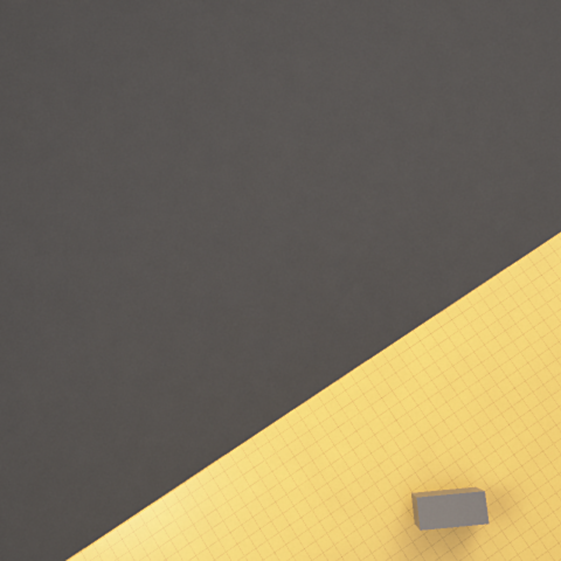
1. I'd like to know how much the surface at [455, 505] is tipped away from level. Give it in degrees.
Approximately 0 deg
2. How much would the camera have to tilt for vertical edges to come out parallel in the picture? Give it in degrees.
Approximately 79 deg
